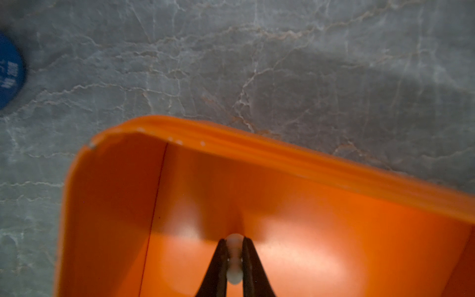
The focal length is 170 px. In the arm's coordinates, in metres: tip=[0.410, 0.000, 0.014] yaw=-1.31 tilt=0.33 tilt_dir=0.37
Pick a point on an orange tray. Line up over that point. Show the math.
Orange tray: at (352, 229)
Where the gripper would land: (234, 247)
Error right in the image ≈ 0.068 m
Error up in the image ≈ 0.008 m
Image right, in the arm's axes = (cos(yaw), sin(yaw)) = (cos(-1.31), sin(-1.31)) = (0.258, -0.966)
Image up, in the arm's axes = (-sin(yaw), cos(yaw)) = (0.966, 0.258)
Move = error right · image right + error up · image up = 0.068 · (0.258, -0.966) + 0.008 · (0.966, 0.258) = (0.025, -0.064) m
Goal = tip + move = (0.410, 0.000) + (0.025, -0.064) = (0.435, -0.064) m
Length of the move = √(0.025² + (-0.064)²) = 0.069 m
Lined up before the move (within 0.02 m)? 0.069 ≥ 0.02, so no
